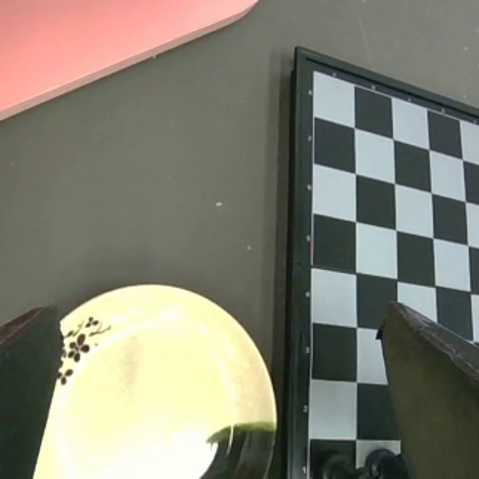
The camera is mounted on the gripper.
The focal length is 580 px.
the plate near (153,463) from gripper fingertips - 20.3 cm
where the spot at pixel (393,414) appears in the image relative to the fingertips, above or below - Below
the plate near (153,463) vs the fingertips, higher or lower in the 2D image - Lower
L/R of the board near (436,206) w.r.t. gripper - Right
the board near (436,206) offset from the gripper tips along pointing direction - 22.2 cm
